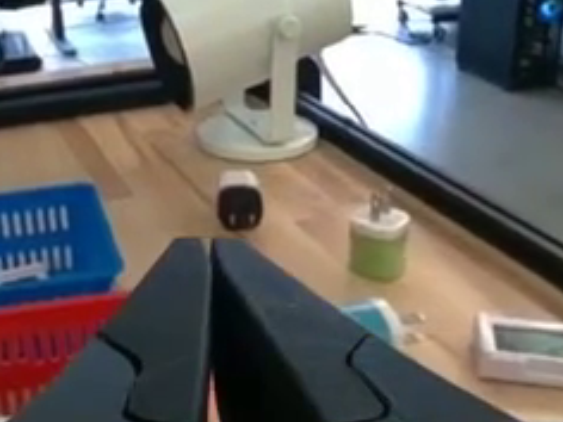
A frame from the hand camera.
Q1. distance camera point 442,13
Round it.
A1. 394 centimetres

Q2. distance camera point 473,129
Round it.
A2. 298 centimetres

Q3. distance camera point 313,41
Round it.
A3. 63 centimetres

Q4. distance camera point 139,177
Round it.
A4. 61 centimetres

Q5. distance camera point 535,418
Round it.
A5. 38 centimetres

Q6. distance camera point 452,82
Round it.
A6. 349 centimetres

